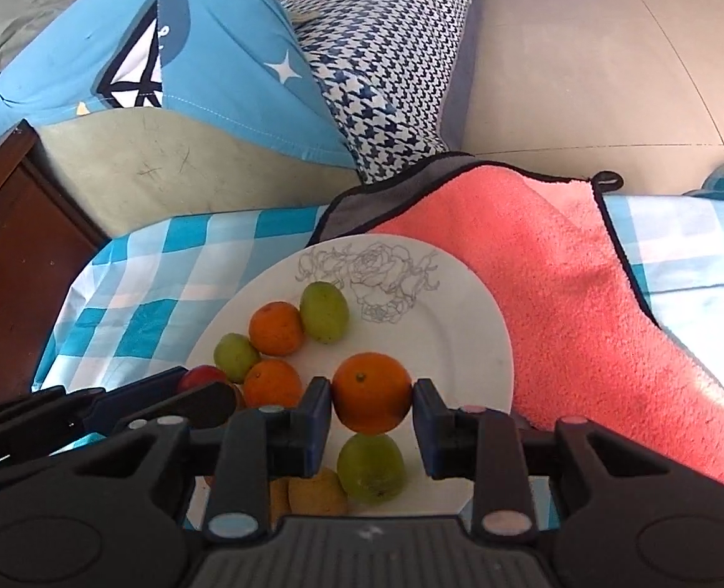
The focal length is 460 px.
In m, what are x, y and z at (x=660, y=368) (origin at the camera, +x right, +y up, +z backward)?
(0.121, -0.031, -0.159)

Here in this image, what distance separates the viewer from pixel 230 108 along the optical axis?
30.6cm

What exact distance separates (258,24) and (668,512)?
0.329m

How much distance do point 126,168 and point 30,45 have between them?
0.164m

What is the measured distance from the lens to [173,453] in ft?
0.255

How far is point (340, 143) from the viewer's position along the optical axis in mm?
359

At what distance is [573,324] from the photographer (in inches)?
7.45

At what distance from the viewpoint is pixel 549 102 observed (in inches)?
33.13

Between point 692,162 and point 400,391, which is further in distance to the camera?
point 692,162

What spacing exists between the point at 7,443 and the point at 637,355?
262 mm

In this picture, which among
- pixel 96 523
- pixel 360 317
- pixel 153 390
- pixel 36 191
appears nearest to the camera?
pixel 96 523

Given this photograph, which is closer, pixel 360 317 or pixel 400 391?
pixel 400 391

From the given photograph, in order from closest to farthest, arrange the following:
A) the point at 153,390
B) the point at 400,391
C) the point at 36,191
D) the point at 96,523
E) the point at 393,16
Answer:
1. the point at 96,523
2. the point at 400,391
3. the point at 153,390
4. the point at 36,191
5. the point at 393,16

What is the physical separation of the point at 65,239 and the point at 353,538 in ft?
1.674

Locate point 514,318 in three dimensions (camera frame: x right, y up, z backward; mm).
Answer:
(73, -12, -215)

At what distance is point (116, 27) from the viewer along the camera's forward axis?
0.261m

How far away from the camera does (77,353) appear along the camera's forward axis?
385 mm

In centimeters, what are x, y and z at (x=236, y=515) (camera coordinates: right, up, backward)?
(-1.8, -3.2, -5.9)

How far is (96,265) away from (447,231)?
1.261 feet

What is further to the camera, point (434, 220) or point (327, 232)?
point (327, 232)

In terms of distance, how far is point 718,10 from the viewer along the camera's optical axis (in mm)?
842

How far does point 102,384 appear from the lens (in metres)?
0.336

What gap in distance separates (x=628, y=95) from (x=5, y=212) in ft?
3.421
